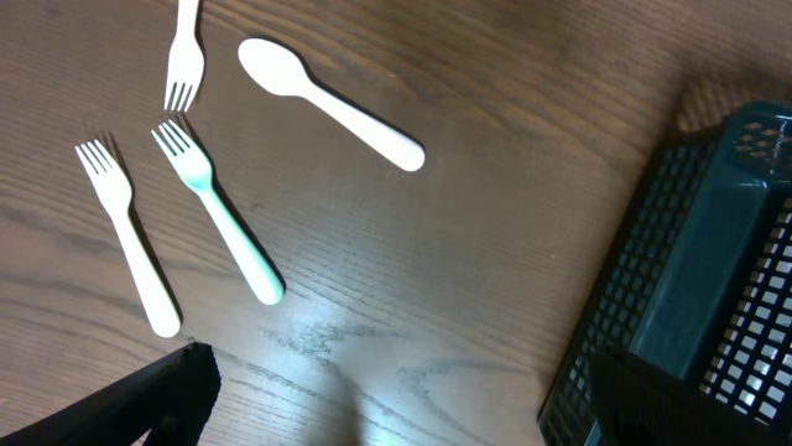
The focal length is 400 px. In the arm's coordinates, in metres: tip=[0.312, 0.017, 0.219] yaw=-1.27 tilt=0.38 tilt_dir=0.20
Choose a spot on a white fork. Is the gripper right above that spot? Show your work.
White fork: pixel (105, 174)
Where the gripper would land: (385, 242)
Offset right in the picture: about -0.221 m
Offset up in the picture: about 0.052 m
Picture right, in the arm's axes = (cos(yaw), sin(yaw)) = (cos(-1.27), sin(-1.27)) = (0.296, -0.955)
Picture up, in the arm's axes = (-sin(yaw), cos(yaw)) = (0.955, 0.296)
Move = offset right * picture right + offset up * picture up = -0.221 * (0.296, -0.955) + 0.052 * (0.955, 0.296) = (-0.016, 0.226) m
Target = tip + move = (0.312, 0.017) + (-0.016, 0.226) = (0.296, 0.243) m
Length of the move = sqrt((-0.016)^2 + 0.226^2) = 0.227 m
Lined up (within 0.02 m)? 0.227 >= 0.02, so no
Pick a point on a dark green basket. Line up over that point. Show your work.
Dark green basket: pixel (688, 305)
Where the gripper would land: (385, 242)
Offset right in the picture: about 0.248 m
Offset up in the picture: about -0.049 m
Picture right, in the arm's axes = (cos(yaw), sin(yaw)) = (cos(-1.27), sin(-1.27)) = (0.296, -0.955)
Picture up, in the arm's axes = (-sin(yaw), cos(yaw)) = (0.955, 0.296)
Move = offset right * picture right + offset up * picture up = 0.248 * (0.296, -0.955) + (-0.049) * (0.955, 0.296) = (0.027, -0.251) m
Target = tip + move = (0.312, 0.017) + (0.027, -0.251) = (0.339, -0.234) m
Length of the move = sqrt(0.027^2 + (-0.251)^2) = 0.252 m
Already lined up (within 0.02 m)? 0.252 >= 0.02, so no
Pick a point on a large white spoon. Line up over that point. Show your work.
Large white spoon: pixel (274, 67)
Where the gripper would land: (385, 242)
Offset right in the picture: about -0.087 m
Offset up in the picture: about 0.134 m
Picture right, in the arm's axes = (cos(yaw), sin(yaw)) = (cos(-1.27), sin(-1.27)) = (0.296, -0.955)
Picture up, in the arm's axes = (-sin(yaw), cos(yaw)) = (0.955, 0.296)
Move = offset right * picture right + offset up * picture up = -0.087 * (0.296, -0.955) + 0.134 * (0.955, 0.296) = (0.102, 0.123) m
Target = tip + move = (0.312, 0.017) + (0.102, 0.123) = (0.414, 0.140) m
Length of the move = sqrt(0.102^2 + 0.123^2) = 0.160 m
Already lined up (within 0.02 m)? 0.160 >= 0.02, so no
